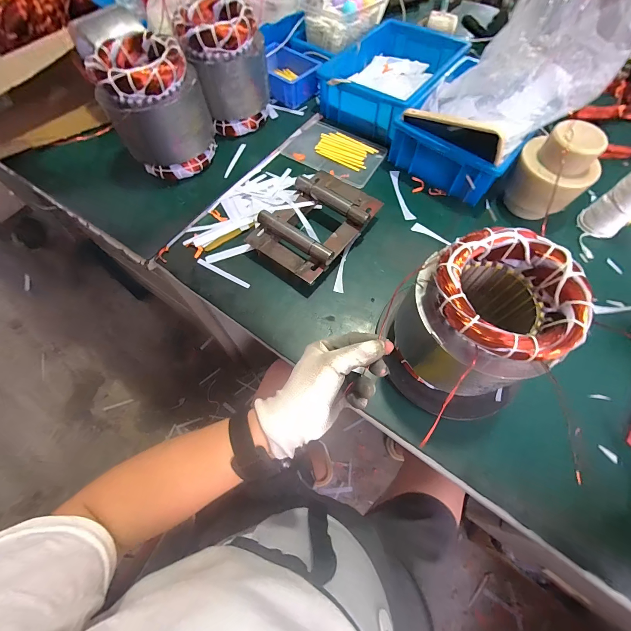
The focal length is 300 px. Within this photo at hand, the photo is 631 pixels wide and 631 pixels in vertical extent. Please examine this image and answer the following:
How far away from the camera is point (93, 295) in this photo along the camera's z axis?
1.381m

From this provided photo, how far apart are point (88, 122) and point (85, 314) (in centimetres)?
106.3

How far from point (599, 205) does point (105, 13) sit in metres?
0.883

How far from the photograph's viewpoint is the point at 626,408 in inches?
15.29

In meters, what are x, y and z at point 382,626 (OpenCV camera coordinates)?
(0.074, 0.348, 0.333)

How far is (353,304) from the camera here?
45.4 centimetres

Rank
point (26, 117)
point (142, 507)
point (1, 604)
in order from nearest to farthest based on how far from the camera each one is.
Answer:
point (1, 604) < point (142, 507) < point (26, 117)

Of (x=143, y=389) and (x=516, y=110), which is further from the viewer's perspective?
(x=143, y=389)

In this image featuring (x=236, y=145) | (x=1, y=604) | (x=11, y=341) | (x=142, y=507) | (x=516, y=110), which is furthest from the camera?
(x=11, y=341)

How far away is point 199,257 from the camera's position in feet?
1.595

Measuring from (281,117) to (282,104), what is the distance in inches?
1.46

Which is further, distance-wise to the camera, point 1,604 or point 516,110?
point 516,110

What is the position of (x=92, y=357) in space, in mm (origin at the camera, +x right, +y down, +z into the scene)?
(-977, 182, 1306)

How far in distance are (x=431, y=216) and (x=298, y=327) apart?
0.309 meters

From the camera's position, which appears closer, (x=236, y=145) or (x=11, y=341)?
(x=236, y=145)

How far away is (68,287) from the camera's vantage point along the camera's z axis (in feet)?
4.641

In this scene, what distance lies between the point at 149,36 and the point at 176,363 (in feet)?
3.331

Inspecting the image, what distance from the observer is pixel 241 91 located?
0.561 meters

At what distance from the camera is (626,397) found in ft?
1.289

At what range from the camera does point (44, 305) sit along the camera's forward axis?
1.332m

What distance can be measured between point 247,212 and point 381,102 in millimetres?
319

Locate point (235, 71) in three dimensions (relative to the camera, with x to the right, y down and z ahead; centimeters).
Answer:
(-14.3, -43.8, 53.6)

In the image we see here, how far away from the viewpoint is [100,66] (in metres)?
0.429
